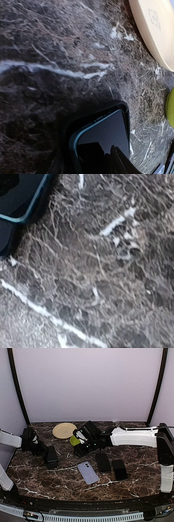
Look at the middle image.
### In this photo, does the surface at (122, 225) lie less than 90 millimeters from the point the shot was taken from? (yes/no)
no

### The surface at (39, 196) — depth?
233 millimeters

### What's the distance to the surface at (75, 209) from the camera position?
237 millimeters

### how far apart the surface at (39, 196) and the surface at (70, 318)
119 millimeters

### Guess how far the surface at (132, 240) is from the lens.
213 millimeters

